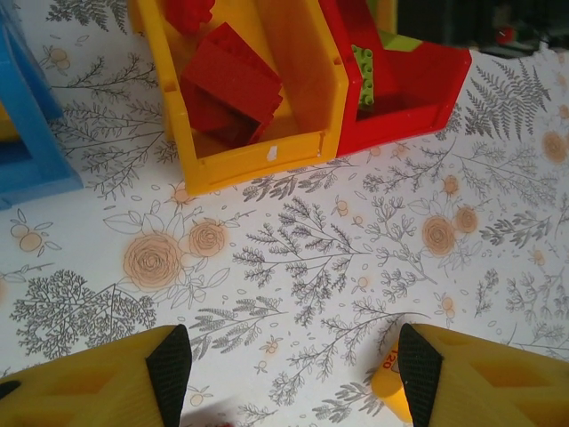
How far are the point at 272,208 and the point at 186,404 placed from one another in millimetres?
157

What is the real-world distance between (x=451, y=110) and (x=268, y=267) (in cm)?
21.3

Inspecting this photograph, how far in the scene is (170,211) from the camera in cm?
25.9

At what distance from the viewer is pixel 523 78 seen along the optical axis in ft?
1.363

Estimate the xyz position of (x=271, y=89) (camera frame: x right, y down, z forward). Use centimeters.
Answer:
(-1.1, -8.2, 22.8)

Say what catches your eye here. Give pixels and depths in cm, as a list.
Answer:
- yellow-orange bin (258, 165): 25.0 cm

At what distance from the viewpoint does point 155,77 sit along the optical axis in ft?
0.889

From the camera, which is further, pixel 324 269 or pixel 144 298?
pixel 324 269

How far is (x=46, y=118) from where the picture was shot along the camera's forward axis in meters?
0.235

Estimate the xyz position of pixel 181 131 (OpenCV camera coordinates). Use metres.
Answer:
(-0.062, -0.049, 0.203)

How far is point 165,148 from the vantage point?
0.266m

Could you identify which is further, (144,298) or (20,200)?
(144,298)

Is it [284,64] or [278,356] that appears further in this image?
[284,64]

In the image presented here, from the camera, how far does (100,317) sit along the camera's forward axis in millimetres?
234

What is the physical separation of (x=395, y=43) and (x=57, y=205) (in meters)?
0.258

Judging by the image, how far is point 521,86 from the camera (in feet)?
1.354

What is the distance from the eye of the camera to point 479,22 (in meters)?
0.177

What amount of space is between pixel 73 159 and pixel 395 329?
0.957 feet
